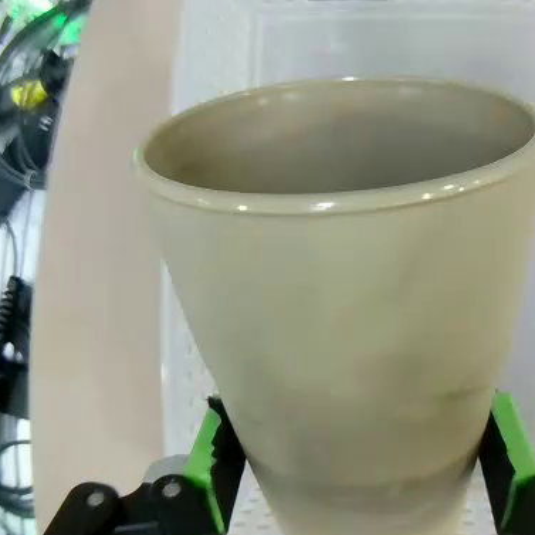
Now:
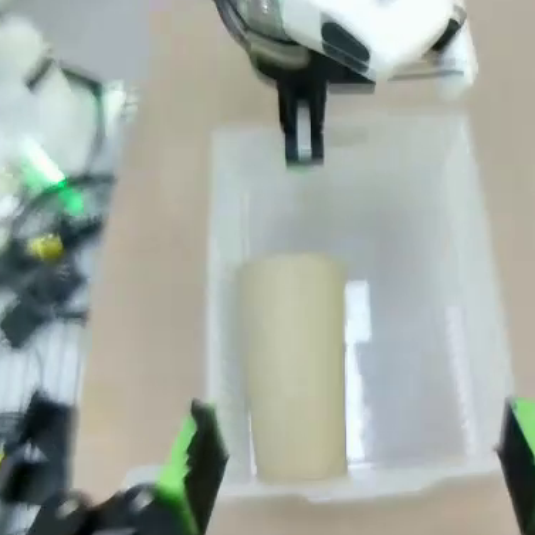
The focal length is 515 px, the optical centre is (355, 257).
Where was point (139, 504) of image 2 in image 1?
on the gripper
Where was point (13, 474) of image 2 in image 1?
out of view
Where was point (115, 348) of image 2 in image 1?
[71, 263]
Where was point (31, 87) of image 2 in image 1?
out of view
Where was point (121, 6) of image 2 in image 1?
out of view
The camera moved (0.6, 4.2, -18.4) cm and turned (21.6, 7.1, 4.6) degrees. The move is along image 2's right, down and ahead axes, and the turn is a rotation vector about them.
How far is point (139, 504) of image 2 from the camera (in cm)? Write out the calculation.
Match in image 1: it moves with the camera, so can't triangulate
Depth by eye ≈ 9.7 cm
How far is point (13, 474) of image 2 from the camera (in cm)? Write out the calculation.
Match in image 1: out of view, so can't triangulate
Depth by eye ≈ 47.0 cm
